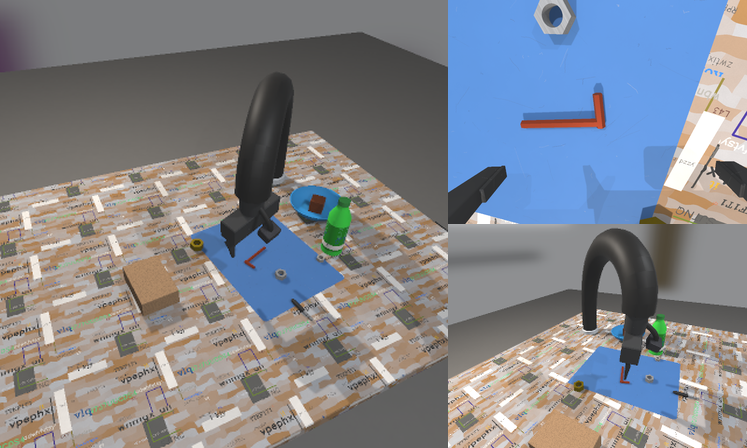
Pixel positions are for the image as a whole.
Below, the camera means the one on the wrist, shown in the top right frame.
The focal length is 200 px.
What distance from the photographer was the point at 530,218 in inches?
10.33

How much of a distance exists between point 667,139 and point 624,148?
4.2 centimetres

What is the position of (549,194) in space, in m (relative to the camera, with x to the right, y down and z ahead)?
(-0.056, 0.098, 0.240)

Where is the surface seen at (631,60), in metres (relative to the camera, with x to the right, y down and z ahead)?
(0.029, -0.042, 0.166)

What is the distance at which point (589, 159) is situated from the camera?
21.1cm

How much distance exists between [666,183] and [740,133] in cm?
8.4

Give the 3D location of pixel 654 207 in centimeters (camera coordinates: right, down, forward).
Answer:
(6.2, 10.5, 21.9)

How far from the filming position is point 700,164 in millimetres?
190

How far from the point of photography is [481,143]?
9.07 inches

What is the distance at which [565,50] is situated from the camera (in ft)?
0.569

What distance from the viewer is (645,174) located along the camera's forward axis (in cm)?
20.5

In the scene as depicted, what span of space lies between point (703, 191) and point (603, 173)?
4.03 inches

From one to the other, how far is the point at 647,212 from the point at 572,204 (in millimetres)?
87

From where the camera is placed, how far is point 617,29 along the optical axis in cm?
16.0

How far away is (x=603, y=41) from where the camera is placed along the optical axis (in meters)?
0.165

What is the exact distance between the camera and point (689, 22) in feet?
0.487

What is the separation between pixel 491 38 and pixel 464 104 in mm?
80
